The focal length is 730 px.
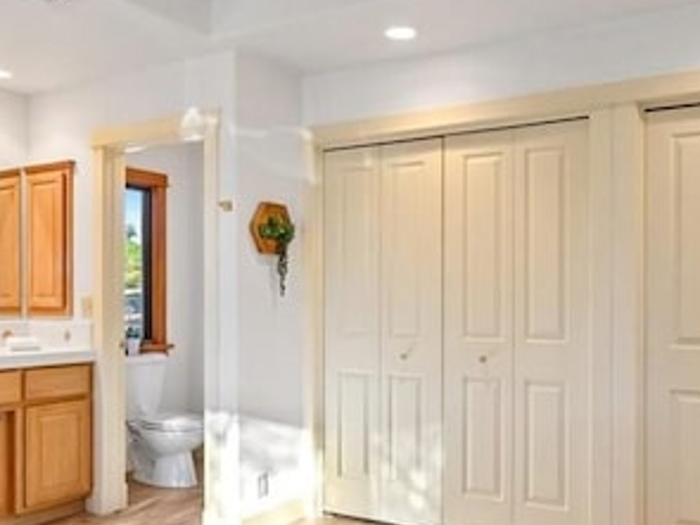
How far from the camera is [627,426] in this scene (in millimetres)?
2976

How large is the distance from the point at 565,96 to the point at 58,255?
2905 millimetres

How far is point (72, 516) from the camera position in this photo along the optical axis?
408cm

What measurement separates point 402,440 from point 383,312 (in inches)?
26.5

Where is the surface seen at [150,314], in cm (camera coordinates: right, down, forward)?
(-145, 41, 566)

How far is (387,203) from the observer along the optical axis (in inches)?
151

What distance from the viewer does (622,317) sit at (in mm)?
3018

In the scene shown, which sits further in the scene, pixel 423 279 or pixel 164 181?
pixel 164 181

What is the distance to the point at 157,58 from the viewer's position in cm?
393

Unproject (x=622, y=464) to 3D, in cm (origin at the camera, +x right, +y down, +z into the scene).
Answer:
(117, 87, 298)

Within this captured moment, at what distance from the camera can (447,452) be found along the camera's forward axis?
3.58 m

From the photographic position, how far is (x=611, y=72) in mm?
3096

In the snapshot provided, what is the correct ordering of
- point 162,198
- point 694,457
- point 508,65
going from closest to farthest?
point 694,457
point 508,65
point 162,198

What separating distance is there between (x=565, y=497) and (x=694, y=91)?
6.01 ft

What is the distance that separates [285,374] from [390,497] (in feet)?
2.78

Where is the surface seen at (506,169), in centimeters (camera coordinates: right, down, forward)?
(75, -43, 346)

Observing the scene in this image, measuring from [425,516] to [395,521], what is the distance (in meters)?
0.19

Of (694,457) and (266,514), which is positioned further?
(266,514)

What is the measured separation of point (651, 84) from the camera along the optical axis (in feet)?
9.76

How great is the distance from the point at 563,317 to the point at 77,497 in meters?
2.76

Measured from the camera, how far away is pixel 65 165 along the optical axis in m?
4.38

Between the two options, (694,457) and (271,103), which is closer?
(694,457)

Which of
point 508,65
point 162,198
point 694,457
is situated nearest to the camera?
point 694,457
